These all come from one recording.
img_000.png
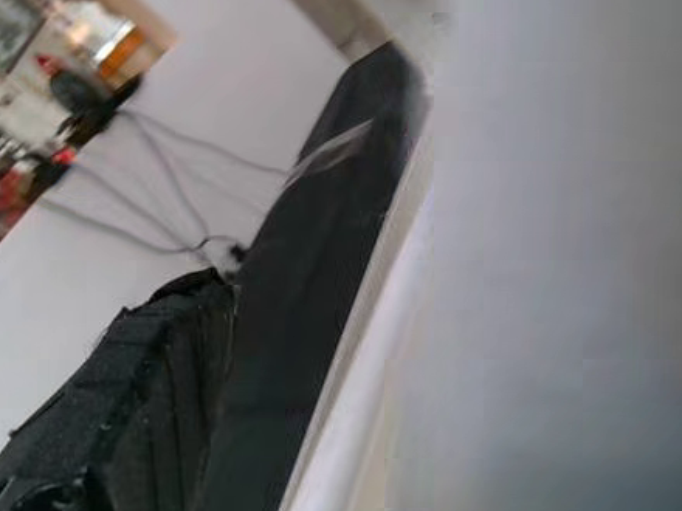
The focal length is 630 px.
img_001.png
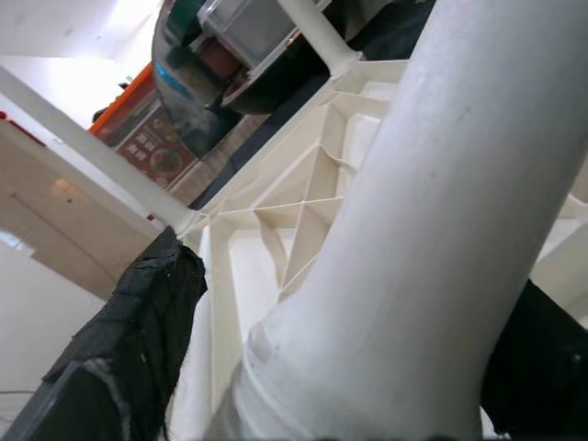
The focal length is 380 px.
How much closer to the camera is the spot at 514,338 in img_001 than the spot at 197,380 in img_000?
2.3 centimetres.
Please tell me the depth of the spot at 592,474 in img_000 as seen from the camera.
8.1 centimetres.
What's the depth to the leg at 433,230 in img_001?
6.0 centimetres.
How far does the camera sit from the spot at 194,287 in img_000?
9.8 centimetres.
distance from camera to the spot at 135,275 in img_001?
7.6 centimetres.
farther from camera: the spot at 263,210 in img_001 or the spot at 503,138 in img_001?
The spot at 263,210 in img_001.
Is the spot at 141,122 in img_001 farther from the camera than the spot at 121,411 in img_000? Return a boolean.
True
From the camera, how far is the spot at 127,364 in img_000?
7.6 centimetres.
